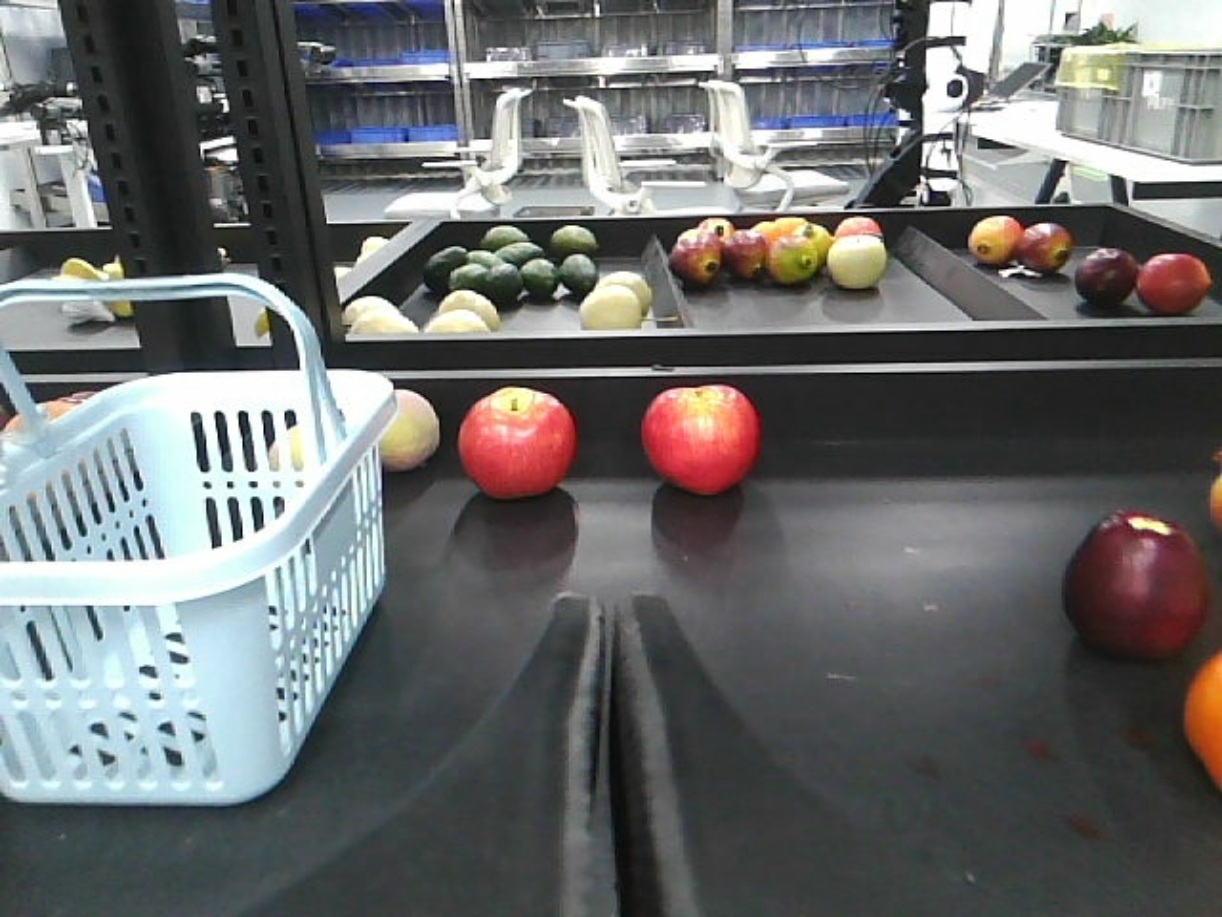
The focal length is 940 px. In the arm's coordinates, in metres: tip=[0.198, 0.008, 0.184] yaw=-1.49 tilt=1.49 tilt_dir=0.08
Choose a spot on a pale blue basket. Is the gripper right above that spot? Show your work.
Pale blue basket: at (174, 652)
Going straight down, the gripper lands: below the picture
Error right in the picture ≈ -0.196 m
Error up in the picture ≈ 0.257 m
Picture right, in the arm's axes = (cos(yaw), sin(yaw)) = (cos(-1.49), sin(-1.49)) = (0.081, -0.997)
Picture up, in the arm's axes = (-sin(yaw), cos(yaw)) = (0.997, 0.081)
Move = error right × picture right + error up × picture up = -0.196 × (0.081, -0.997) + 0.257 × (0.997, 0.081) = (0.240, 0.216) m
New position = tip + move = (0.198, 0.008) + (0.240, 0.216) = (0.438, 0.224) m
Distance to move = √(0.240² + 0.216²) = 0.323 m
Lined up (within 0.02 m)? 0.323 ≥ 0.02, so no
